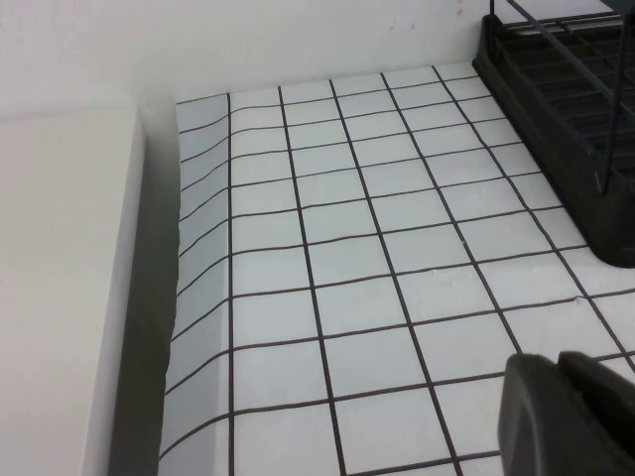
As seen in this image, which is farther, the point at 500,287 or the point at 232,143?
the point at 232,143

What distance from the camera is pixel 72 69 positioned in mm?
542

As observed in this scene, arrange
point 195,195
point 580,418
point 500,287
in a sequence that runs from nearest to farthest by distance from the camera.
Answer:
point 580,418 < point 500,287 < point 195,195

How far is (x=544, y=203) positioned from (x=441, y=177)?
2.95 inches

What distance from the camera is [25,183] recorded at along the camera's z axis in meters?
0.483

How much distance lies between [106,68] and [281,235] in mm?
262

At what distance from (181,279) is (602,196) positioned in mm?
265

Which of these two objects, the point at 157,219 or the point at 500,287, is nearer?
the point at 500,287

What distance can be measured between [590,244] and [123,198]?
1.074 feet

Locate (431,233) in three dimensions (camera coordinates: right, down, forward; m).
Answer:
(0.073, -0.007, 0.397)

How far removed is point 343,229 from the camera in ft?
1.340

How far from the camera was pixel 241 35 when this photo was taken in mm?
542

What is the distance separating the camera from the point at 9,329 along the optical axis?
36.0 cm

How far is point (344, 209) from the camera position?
0.426 m

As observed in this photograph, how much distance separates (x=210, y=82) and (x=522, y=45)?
0.954 feet

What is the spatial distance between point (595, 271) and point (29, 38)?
481 millimetres

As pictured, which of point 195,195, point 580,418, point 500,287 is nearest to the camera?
point 580,418

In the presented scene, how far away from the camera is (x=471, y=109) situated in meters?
0.518

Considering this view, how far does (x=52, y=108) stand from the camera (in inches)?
22.17

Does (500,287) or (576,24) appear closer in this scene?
(500,287)

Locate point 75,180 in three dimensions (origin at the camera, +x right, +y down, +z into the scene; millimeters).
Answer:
(-193, -50, 481)

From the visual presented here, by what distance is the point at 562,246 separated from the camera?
37.7 cm

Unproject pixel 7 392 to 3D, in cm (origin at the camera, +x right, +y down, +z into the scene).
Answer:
(-16.6, 7.9, 32.4)
